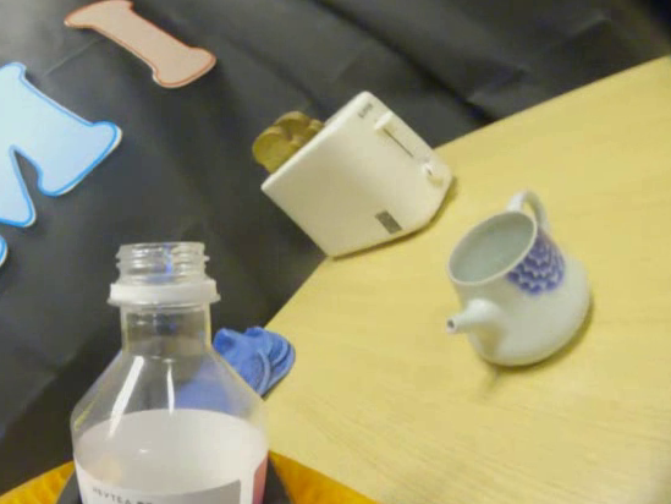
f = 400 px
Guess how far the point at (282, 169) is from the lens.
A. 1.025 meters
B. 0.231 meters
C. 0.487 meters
C
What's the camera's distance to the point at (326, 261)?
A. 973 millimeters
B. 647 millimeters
B
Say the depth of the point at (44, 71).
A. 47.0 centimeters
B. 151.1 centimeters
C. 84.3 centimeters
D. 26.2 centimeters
A
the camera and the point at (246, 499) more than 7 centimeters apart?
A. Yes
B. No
A
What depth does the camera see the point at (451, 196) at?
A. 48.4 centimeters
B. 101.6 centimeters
A
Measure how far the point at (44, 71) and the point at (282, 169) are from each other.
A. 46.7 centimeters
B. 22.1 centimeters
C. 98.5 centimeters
A
